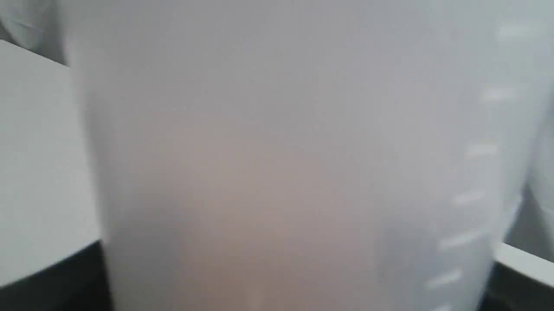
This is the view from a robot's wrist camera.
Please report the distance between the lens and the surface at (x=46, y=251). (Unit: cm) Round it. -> ~28 centimetres
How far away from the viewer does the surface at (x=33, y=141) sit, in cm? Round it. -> ~41 centimetres
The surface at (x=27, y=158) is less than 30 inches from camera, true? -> yes
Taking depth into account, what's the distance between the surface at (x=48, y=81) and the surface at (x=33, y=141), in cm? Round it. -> ~17 centimetres
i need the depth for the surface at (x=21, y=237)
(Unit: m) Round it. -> ~0.29 metres
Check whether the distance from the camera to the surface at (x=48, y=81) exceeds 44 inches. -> no
